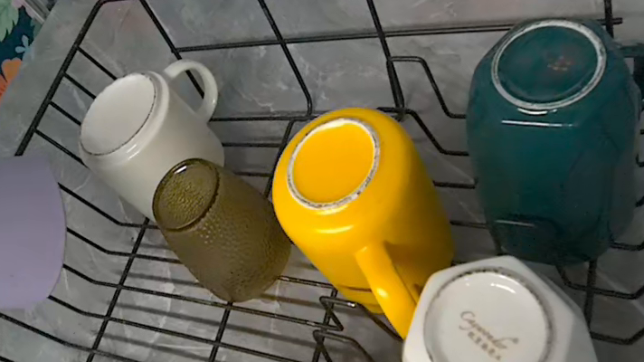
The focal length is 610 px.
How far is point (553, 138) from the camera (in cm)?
25.7
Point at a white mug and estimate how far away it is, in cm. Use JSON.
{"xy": [143, 131], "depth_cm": 42.6}
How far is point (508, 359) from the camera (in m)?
0.22
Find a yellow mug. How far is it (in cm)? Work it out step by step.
Location: (354, 192)
Endpoints: (317, 266), (423, 166)
Size in pixels = sqrt((423 - 317)^2 + (266 - 166)^2) = 146 px
True size: about 7.1 cm
Depth = focal length * true size / size in pixels = 610 * 7.1 / 146 = 29.7 cm
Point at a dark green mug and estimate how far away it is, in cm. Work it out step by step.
Location: (565, 86)
Endpoints: (467, 123), (635, 156)
Size in pixels = sqrt((635 - 467)^2 + (156 - 123)^2) = 171 px
True size: about 7.4 cm
Depth = focal length * true size / size in pixels = 610 * 7.4 / 171 = 26.4 cm
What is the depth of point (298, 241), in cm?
30.9
